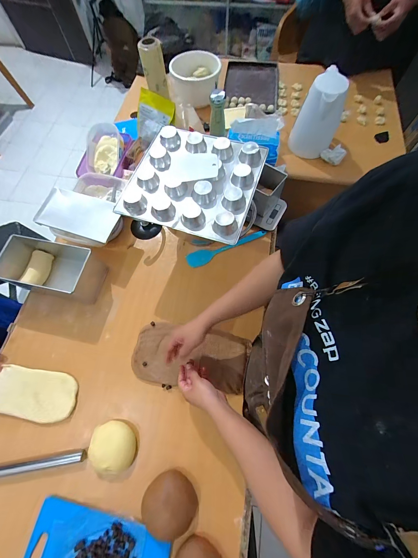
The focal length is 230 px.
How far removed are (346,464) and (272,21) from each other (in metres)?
2.753

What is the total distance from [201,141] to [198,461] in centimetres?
77.9

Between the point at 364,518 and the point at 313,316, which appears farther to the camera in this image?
the point at 313,316

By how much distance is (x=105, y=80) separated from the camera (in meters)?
1.978

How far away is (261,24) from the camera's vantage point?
1.817 meters

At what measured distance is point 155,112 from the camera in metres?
0.725

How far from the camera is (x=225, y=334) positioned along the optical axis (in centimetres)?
62.9

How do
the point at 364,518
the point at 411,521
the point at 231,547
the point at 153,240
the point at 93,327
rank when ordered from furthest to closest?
the point at 153,240, the point at 93,327, the point at 231,547, the point at 364,518, the point at 411,521

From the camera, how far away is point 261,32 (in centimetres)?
185.6

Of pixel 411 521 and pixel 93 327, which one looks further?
pixel 93 327

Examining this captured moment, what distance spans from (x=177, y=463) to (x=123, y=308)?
16.06 inches

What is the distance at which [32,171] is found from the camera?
168.7 cm

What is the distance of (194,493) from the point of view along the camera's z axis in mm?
487

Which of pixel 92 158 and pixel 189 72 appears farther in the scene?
pixel 189 72

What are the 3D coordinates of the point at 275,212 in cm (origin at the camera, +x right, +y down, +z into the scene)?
(21.8, -21.7, 74.9)

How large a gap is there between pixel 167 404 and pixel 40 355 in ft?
1.210

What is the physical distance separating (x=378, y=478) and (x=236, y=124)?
0.871 meters

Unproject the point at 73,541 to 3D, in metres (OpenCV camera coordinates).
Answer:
(-0.280, 0.542, 0.471)

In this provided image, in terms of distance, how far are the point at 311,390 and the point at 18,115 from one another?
9.546 feet

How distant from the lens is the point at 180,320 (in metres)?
0.652

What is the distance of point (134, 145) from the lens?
765 mm

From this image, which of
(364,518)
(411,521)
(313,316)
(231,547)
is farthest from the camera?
(231,547)

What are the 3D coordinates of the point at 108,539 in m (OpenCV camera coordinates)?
(-0.206, 0.532, 0.466)
